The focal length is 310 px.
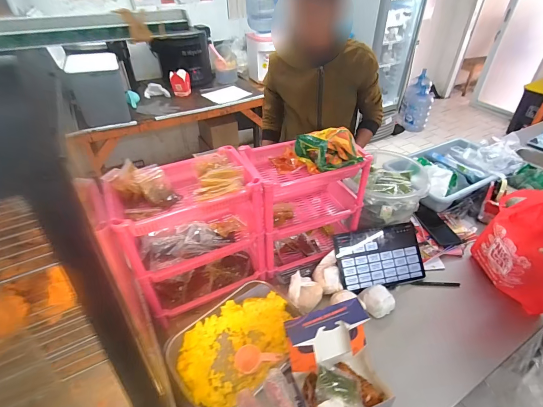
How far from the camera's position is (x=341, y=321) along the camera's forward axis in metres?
0.626

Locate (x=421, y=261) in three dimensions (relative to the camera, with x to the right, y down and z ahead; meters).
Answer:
(0.439, 0.169, 0.879)

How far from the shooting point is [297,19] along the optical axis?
1.023 meters

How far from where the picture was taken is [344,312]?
2.083ft

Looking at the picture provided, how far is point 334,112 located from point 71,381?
1.079m

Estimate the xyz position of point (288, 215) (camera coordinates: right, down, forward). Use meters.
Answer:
(0.048, 0.033, 0.853)

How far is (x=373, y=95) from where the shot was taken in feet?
3.890

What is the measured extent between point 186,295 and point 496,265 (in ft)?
2.712

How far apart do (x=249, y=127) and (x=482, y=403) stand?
2503 mm

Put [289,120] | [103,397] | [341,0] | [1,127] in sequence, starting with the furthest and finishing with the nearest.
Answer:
[289,120] > [341,0] > [103,397] > [1,127]

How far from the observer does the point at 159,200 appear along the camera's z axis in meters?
0.664

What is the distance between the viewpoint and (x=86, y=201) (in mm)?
602

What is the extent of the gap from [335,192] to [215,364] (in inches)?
22.11

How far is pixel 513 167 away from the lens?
114.6cm

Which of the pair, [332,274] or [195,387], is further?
[332,274]

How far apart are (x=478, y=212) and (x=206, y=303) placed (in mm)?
981

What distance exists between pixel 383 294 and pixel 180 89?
1992mm

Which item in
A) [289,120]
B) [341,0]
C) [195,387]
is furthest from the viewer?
[289,120]

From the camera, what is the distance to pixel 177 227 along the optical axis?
0.798m

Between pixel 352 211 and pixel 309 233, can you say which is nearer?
pixel 352 211

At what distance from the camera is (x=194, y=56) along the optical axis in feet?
7.316

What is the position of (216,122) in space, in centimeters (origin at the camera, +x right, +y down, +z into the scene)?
(-48.7, -72.6, 274.3)

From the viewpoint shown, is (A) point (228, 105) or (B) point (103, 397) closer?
(B) point (103, 397)
